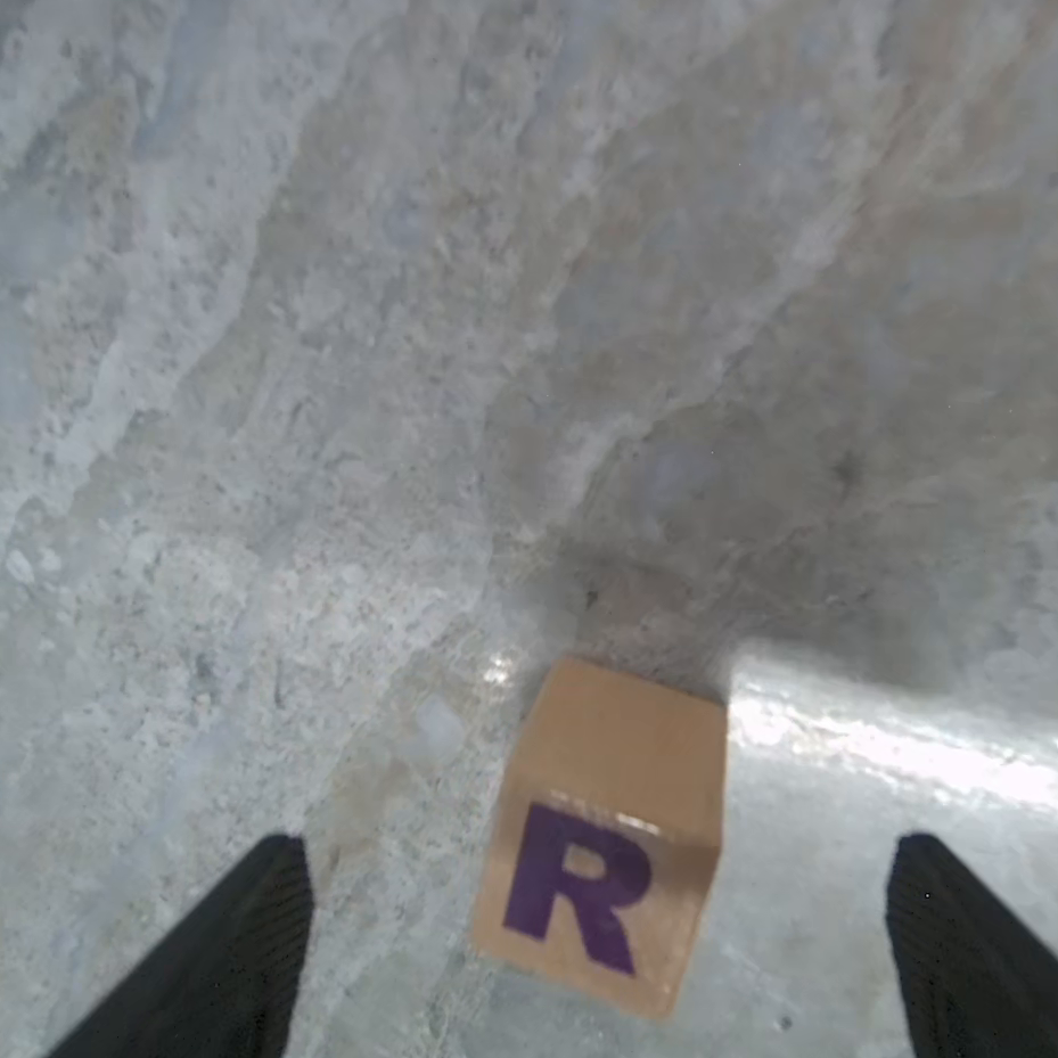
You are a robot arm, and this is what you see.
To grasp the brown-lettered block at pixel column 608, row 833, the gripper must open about 29 millimetres.
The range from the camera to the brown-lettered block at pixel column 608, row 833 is 98 millimetres.
